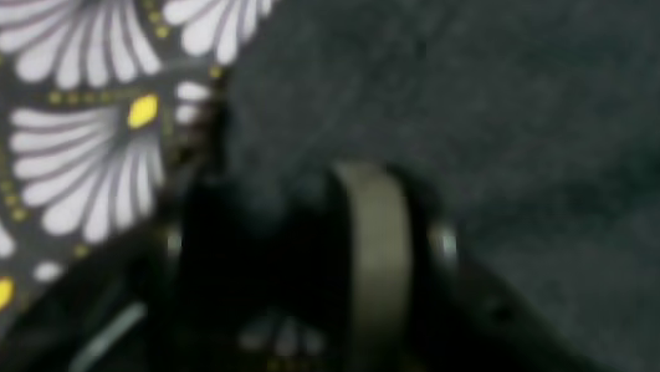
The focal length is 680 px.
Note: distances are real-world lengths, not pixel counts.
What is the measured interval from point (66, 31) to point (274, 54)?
3.4 cm

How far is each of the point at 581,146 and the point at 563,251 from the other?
0.020 m

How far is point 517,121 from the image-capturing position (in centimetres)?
13.2

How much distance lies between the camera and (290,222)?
0.348 ft

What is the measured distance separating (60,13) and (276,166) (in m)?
0.043

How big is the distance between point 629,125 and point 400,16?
50 millimetres

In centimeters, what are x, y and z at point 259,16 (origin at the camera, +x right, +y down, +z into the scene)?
(-1.3, -2.9, 12.0)

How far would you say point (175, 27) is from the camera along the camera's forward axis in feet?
0.380

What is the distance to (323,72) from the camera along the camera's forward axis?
12.0 centimetres

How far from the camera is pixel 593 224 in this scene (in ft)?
0.436

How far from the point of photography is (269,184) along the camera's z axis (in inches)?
4.31

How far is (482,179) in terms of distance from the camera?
12.7 cm

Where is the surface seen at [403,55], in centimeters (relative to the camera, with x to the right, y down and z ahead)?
(1.3, -2.3, 12.6)

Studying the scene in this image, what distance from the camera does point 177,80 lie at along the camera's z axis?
0.114 m

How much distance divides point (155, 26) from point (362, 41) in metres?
0.036

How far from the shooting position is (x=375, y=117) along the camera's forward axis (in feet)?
0.402

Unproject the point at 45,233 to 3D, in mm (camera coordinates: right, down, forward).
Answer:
(-45, 7, 103)

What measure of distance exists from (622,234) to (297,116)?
0.068 meters
